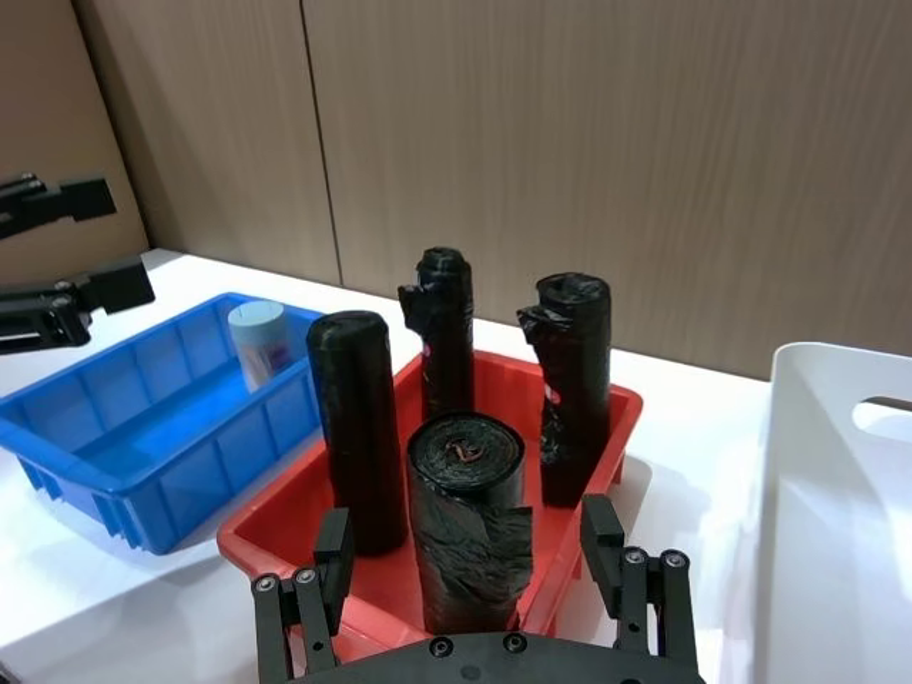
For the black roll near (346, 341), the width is 4 cm.
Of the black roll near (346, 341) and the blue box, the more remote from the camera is the blue box.
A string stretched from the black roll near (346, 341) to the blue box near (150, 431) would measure 29 cm.
